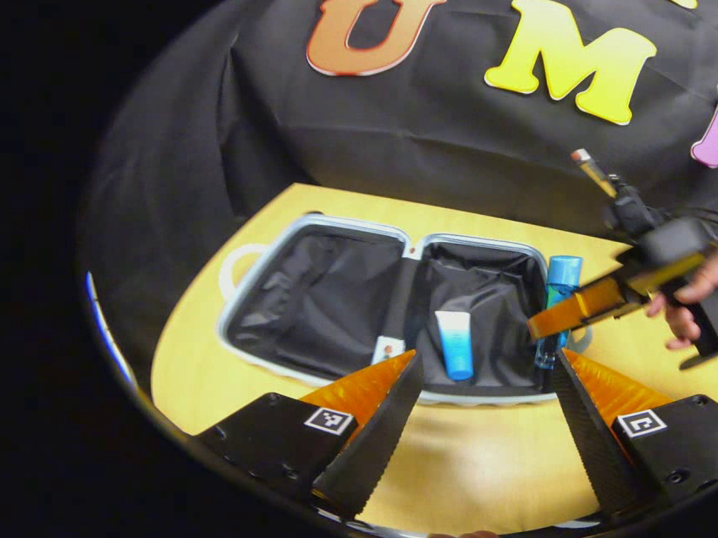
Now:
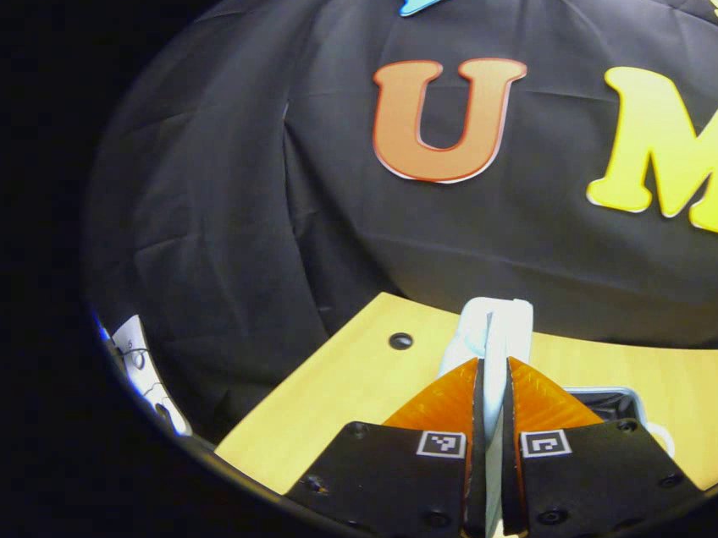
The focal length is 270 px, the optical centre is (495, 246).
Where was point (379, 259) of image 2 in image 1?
[296, 151]
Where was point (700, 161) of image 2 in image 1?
[586, 61]
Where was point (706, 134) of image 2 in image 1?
[594, 45]
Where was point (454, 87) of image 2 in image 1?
[386, 9]
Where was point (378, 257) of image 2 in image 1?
[295, 149]
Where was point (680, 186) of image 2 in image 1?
[565, 76]
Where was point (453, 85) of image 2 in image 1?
[385, 8]
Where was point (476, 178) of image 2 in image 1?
[390, 69]
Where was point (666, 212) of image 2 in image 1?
[553, 95]
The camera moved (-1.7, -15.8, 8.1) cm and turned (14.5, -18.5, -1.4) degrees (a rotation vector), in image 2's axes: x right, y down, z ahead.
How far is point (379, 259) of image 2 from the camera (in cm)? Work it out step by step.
Match in image 1: (296, 151)
Lens distortion: too large to triangulate
Depth by eye ≈ 59.8 cm
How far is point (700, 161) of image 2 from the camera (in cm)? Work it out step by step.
Match in image 1: (586, 61)
Lens distortion: too large to triangulate
Depth by eye ≈ 35.2 cm
